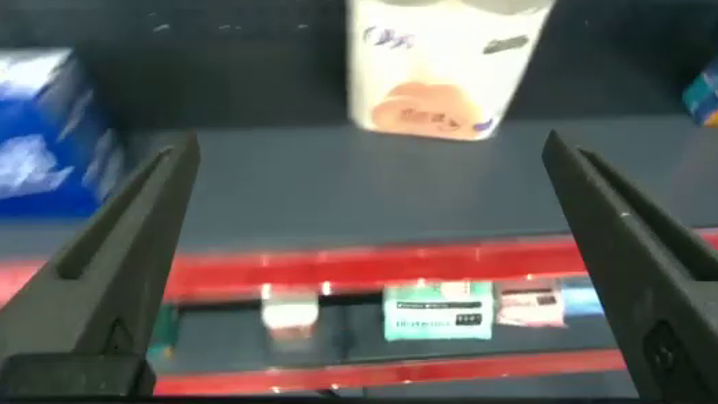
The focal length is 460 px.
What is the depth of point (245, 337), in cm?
75.8
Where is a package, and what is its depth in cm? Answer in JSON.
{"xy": [11, 153], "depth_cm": 33.3}
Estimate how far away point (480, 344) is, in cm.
73.6
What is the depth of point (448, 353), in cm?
73.1
